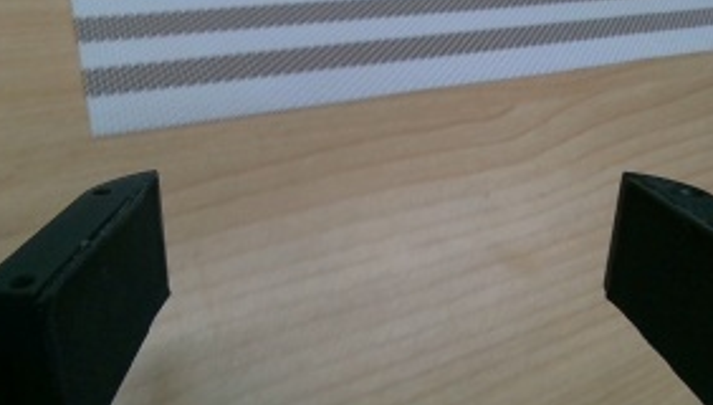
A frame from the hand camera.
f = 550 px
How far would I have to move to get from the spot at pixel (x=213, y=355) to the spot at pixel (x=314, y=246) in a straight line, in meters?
roughly 0.038 meters
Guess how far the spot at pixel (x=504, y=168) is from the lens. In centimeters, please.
Somewhere near 18.0 centimeters.
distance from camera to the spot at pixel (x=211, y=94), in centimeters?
About 16.7 centimeters from the camera.
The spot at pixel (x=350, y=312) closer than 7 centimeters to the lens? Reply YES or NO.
NO.
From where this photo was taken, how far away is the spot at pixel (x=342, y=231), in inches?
Looks like 6.1 inches.
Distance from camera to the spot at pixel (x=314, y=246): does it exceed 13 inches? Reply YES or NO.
NO.
